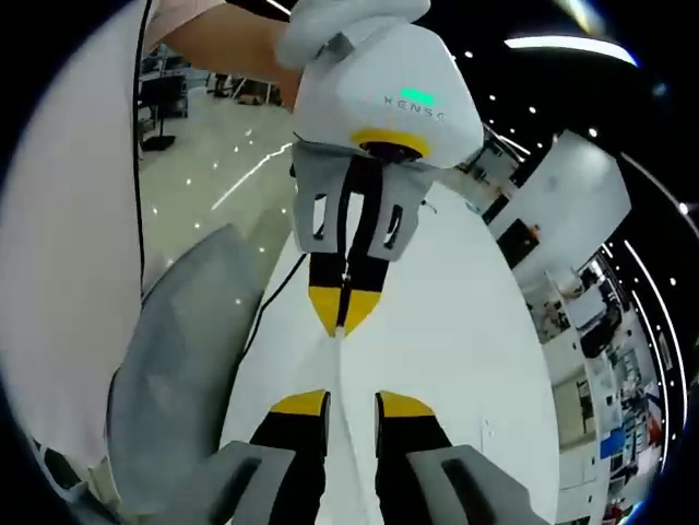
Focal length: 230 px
Operator: What is the distance between the camera and the point at (468,364)? Answer in mm. Tell me briefly.
Robot: It's 550 millimetres away.
Operator: Compute the depth of the point at (547,280) in camera coordinates. Answer in mm. Tell me briefly.
Robot: I'd say 1957 millimetres.
Operator: How much farther from the viewer is the point at (508,141) than the point at (299,310)? Answer in mm. Tell me briefly.
Robot: Looks like 3688 millimetres.
Operator: Compute the depth of the point at (229,385) in camera coordinates. Answer in mm. Tell me briefly.
Robot: I'd estimate 330 millimetres.
Operator: Need depth of the point at (493,203) from the camera. Answer in mm. Tell me briefly.
Robot: Around 3067 millimetres.
Operator: what is distance of the point at (433,316) to the camera
Answer in mm. Tell me briefly.
Robot: Maybe 608 millimetres.
